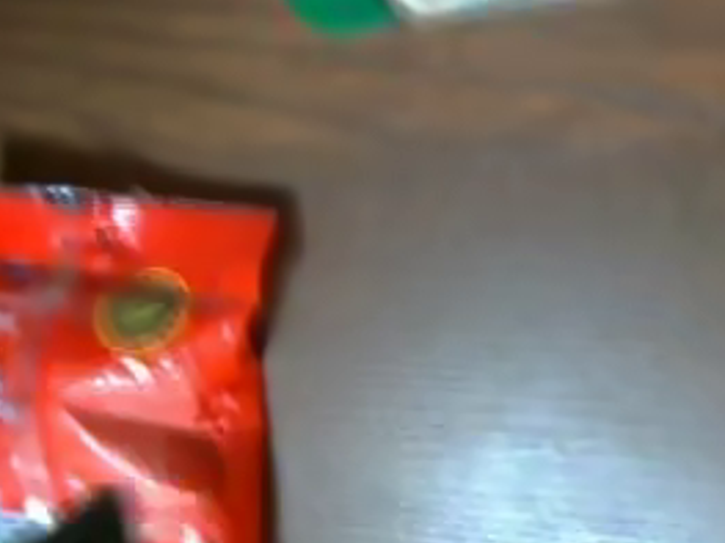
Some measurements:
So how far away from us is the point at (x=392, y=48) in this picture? 26.6 centimetres
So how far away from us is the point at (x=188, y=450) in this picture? 28.4 centimetres
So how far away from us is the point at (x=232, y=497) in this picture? 28.9 centimetres
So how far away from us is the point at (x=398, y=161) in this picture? 27.0 centimetres
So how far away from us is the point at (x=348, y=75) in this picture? 27.2 centimetres
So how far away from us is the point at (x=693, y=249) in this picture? 24.1 centimetres
